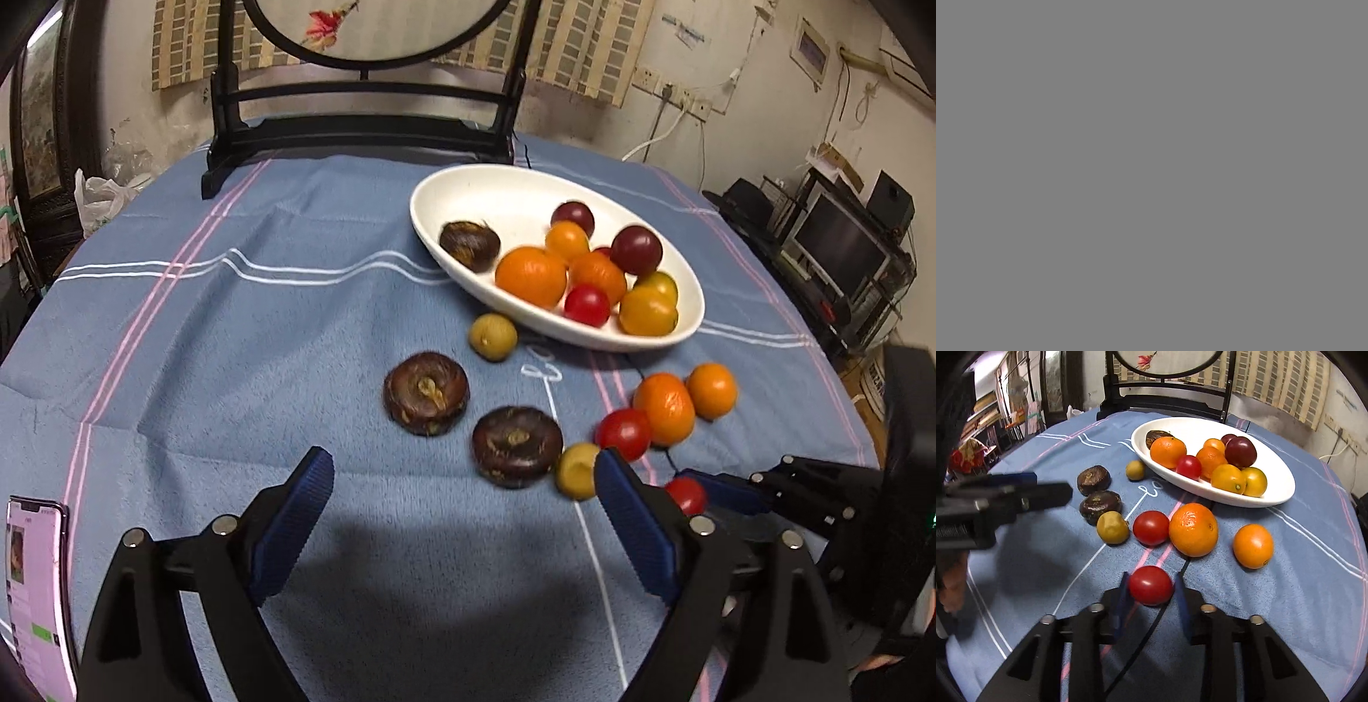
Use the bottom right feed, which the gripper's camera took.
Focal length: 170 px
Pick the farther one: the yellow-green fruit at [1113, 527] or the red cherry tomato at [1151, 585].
The yellow-green fruit, by depth.
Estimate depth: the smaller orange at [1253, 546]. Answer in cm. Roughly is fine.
It's roughly 11cm from the lens.
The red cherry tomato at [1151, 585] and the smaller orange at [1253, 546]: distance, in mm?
They're about 85mm apart.
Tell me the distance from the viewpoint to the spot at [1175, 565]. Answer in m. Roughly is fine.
It's roughly 0.14m from the lens.
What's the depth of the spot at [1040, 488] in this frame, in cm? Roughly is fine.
Close to 8cm.
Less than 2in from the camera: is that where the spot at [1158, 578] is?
Nope.
